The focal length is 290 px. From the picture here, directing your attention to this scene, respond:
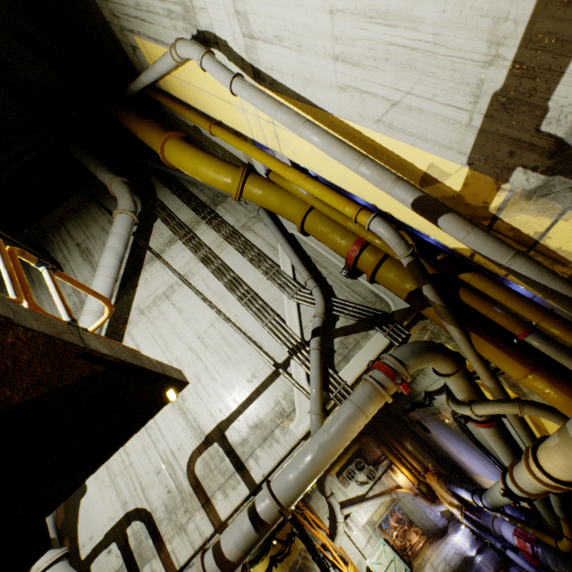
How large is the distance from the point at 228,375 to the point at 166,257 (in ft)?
13.8

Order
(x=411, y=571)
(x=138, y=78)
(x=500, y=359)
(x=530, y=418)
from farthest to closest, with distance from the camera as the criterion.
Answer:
(x=411, y=571)
(x=138, y=78)
(x=530, y=418)
(x=500, y=359)

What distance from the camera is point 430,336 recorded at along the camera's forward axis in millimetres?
6652

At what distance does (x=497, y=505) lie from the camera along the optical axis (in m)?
8.30

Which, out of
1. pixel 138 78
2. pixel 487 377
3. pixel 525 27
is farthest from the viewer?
pixel 138 78

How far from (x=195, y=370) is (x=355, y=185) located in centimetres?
522

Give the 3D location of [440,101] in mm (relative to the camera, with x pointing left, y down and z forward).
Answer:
(-1530, -1831, 2838)

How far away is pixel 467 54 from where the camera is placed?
2.41 metres

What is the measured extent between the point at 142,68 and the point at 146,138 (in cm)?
240

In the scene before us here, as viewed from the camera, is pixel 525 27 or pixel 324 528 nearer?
pixel 525 27

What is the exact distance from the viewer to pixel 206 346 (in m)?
6.85

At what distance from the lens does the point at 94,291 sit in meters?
3.50

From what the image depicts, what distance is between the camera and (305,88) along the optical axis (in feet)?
13.5

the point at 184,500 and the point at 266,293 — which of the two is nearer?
the point at 184,500

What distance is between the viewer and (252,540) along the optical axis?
450cm

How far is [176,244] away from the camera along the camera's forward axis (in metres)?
8.67

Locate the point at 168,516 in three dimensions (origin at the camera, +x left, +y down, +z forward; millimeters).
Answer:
(2210, 4328, 5379)

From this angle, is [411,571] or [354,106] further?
[411,571]

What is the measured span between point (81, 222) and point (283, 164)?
28.2 ft

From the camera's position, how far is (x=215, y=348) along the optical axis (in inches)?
267

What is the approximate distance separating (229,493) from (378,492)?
18224 millimetres

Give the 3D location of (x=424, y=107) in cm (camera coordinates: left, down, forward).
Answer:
(-145, -187, 300)

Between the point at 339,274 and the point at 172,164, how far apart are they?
542cm
